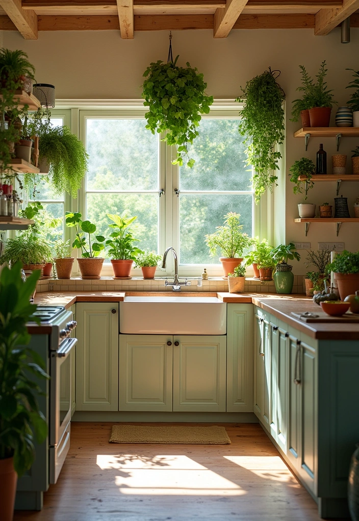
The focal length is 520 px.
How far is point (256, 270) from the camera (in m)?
4.395
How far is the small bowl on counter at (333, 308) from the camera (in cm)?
271.7
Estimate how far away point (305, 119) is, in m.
4.066
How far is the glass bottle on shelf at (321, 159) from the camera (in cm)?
410.2
